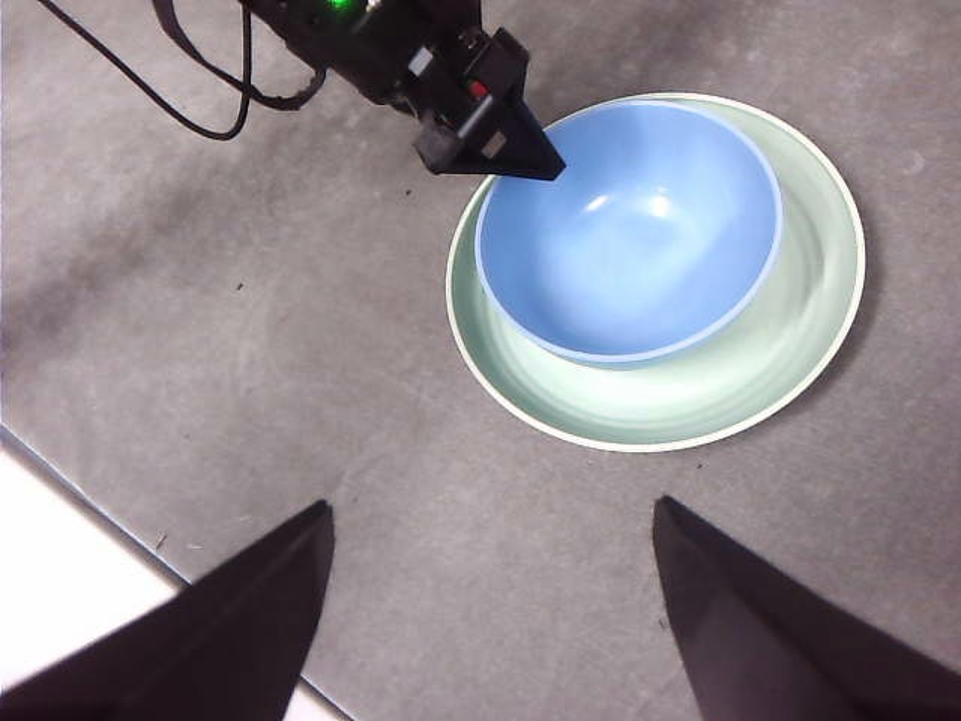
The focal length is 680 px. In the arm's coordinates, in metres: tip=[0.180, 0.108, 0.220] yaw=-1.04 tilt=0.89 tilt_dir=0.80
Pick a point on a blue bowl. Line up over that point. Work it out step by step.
Blue bowl: pixel (622, 262)
Going straight down, the gripper lands at: (634, 630)
Offset right in the picture ≈ 0.012 m
Offset up in the picture ≈ 0.182 m
Picture right, in the arm's axes = (cos(yaw), sin(yaw)) = (cos(-1.04), sin(-1.04)) = (0.506, -0.862)
Picture up, in the arm's axes = (-sin(yaw), cos(yaw)) = (0.862, 0.506)
Move = offset right * picture right + offset up * picture up = 0.012 * (0.506, -0.862) + 0.182 * (0.862, 0.506) = (0.163, 0.082) m
Target = tip + move = (0.180, 0.108) + (0.163, 0.082) = (0.343, 0.190) m
Length of the move = sqrt(0.163^2 + 0.082^2) = 0.182 m
Already lined up (within 0.02 m)? 0.182 >= 0.02, so no
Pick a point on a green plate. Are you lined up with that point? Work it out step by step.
Green plate: pixel (709, 391)
Going straight down, the gripper lands at: (634, 630)
Offset right in the picture ≈ 0.045 m
Offset up in the picture ≈ 0.103 m
Picture right, in the arm's axes = (cos(yaw), sin(yaw)) = (cos(-1.04), sin(-1.04)) = (0.506, -0.862)
Picture up, in the arm's axes = (-sin(yaw), cos(yaw)) = (0.862, 0.506)
Move = offset right * picture right + offset up * picture up = 0.045 * (0.506, -0.862) + 0.103 * (0.862, 0.506) = (0.112, 0.013) m
Target = tip + move = (0.180, 0.108) + (0.112, 0.013) = (0.292, 0.121) m
Length of the move = sqrt(0.112^2 + 0.013^2) = 0.113 m
Lined up (within 0.02 m)? 0.113 >= 0.02, so no
